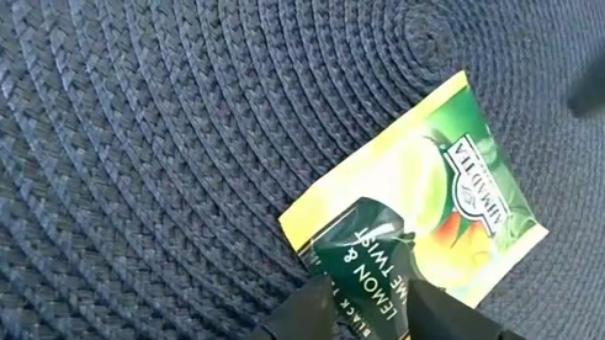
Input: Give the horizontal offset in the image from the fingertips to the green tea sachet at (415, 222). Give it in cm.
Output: right by 1.3 centimetres
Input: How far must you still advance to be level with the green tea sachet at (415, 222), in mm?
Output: 10 millimetres
